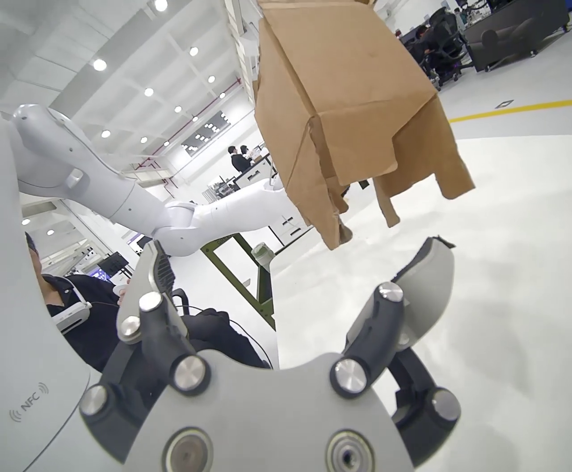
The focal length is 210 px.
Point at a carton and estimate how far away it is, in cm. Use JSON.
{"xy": [340, 98], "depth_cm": 10.2}
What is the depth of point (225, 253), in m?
3.476
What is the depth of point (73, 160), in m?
0.344
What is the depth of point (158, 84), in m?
4.840
